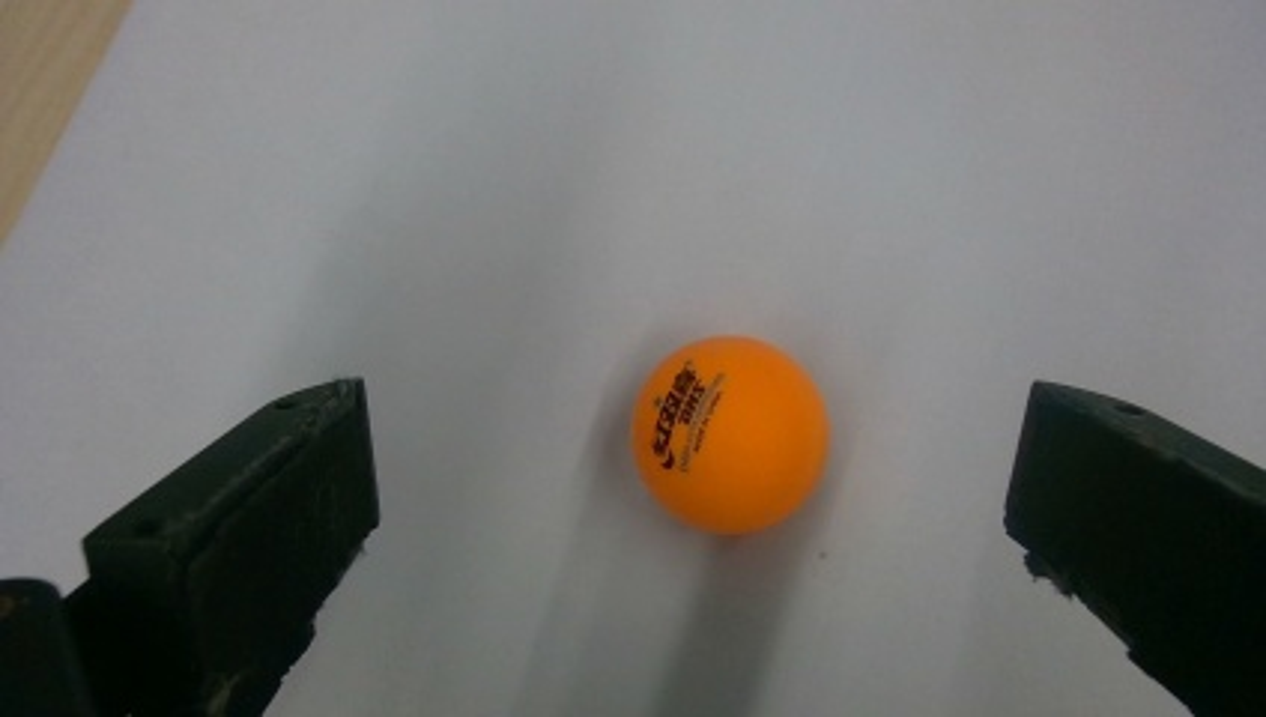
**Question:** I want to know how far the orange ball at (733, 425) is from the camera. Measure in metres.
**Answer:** 0.122m.

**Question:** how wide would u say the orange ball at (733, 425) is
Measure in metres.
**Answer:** 0.039m.

